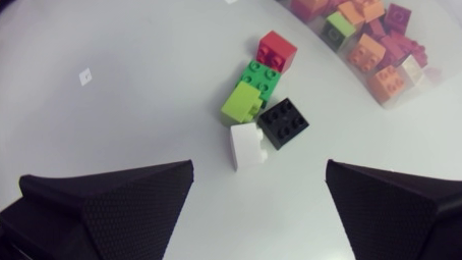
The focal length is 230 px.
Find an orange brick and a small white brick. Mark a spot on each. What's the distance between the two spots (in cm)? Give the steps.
Orange brick: at (365, 56), depth ≈ 21.5 cm
Small white brick: at (249, 155), depth ≈ 16.6 cm
Offset across the image ≈ 14.3 cm
Depth offset = 21.5 - 16.6 = 4.9 cm
Total distance = √(offset across the image² + depth offset²) = √(14.3² + 4.9²) = 15.1 cm
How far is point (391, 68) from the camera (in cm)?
19.5
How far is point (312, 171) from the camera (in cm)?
19.9
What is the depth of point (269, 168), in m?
0.20
